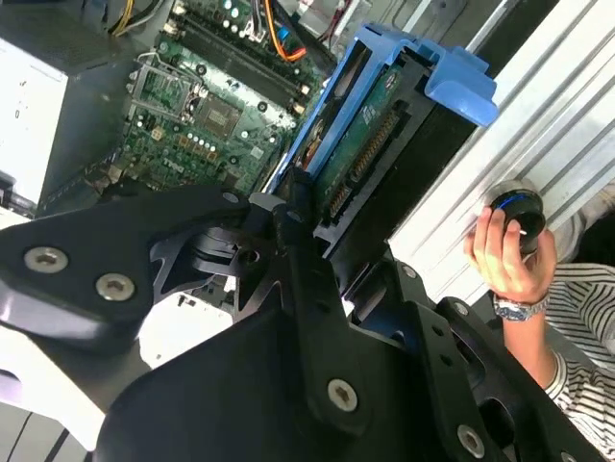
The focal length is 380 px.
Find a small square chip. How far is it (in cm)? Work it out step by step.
Pixel: (216, 115)
Edge pixels: (199, 105), (234, 126)
Size in pixels = sqrt((234 - 199)^2 + (126 - 105)^2) = 41 px
Physical size ≈ 4.4 cm
Distance from the camera = focal length * physical size / size in pixels = 380 * 4.4 / 41 = 40.8 cm
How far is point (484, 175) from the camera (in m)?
0.47
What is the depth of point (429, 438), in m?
0.07
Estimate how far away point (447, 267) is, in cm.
54.7
